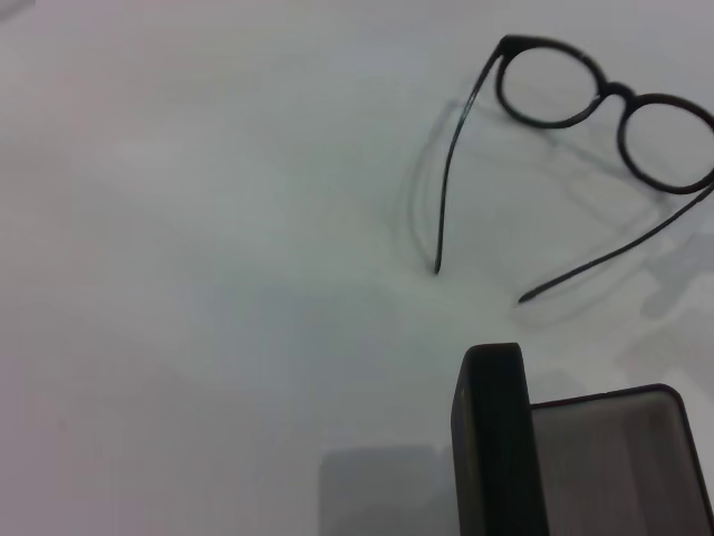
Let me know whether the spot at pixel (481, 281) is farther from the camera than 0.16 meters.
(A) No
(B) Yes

B

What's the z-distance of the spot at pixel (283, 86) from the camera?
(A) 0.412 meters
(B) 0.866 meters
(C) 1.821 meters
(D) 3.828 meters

A

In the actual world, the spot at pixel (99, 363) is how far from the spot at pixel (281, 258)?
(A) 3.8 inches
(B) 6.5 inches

A

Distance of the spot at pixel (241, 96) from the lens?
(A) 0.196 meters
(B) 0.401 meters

B

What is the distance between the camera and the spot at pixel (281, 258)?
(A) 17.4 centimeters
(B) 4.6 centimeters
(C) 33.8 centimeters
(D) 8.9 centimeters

C

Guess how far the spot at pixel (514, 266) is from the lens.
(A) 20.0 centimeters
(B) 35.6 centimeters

B

